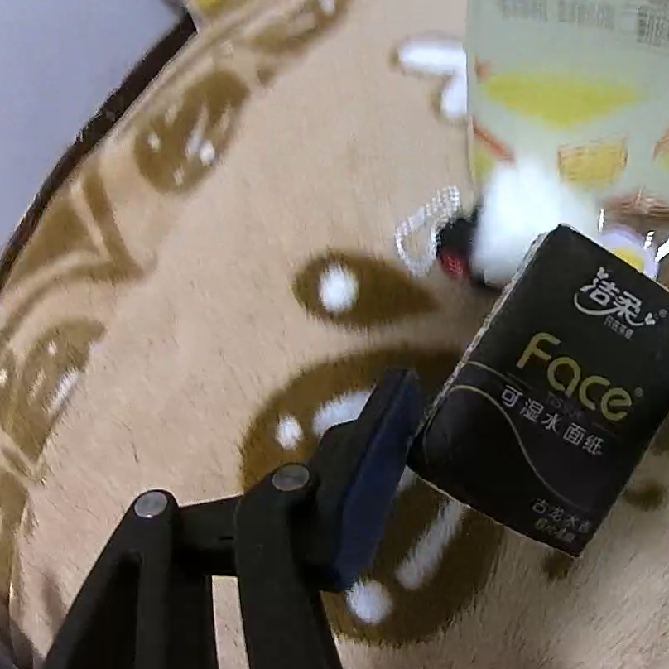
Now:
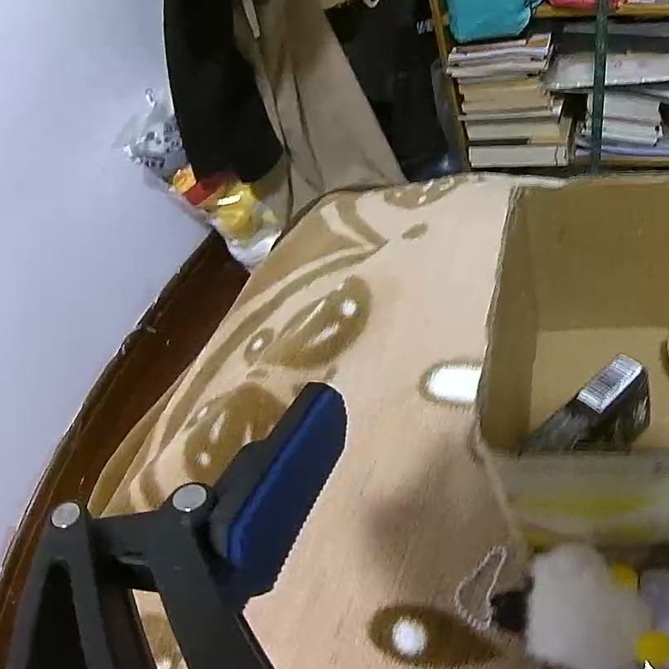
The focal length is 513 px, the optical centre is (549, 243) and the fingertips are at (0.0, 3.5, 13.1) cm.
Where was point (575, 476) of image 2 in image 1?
[556, 25]
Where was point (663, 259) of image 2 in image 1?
out of view
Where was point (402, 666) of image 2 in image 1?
[325, 325]
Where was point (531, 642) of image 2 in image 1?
[482, 245]
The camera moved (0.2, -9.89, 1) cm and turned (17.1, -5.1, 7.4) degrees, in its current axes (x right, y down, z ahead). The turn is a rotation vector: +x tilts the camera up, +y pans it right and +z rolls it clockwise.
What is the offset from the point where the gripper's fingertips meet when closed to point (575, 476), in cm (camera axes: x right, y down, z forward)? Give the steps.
In image 1: (556, 25)
Lens distortion: too large to triangulate
Depth ≈ 15.1 cm
Right of the camera ≈ 0.8 cm
Down from the camera ≈ 7.4 cm
Offset = (right, down, depth) − fingertips = (0.8, 7.4, 15.1) − (0.0, 3.5, 13.1) = (0.8, 3.9, 2.0) cm
Would closing now pinch that exact spot? no
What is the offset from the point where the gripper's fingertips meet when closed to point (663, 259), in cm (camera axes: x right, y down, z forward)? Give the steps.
In image 1: out of view, so can't triangulate
Depth ≈ 27.9 cm
Right of the camera = (x − centre x) × depth ÷ focal length = (663 − 549) × 27.9 ÷ 513 = 6.2 cm
Down from the camera = (y − centre y) × depth ÷ focal length = (259 − 243) × 27.9 ÷ 513 = 0.9 cm
Offset = (right, down, depth) − fingertips = (6.2, 0.9, 27.9) − (0.0, 3.5, 13.1) = (6.2, -2.6, 14.8) cm
Would closing now pinch that exact spot? no
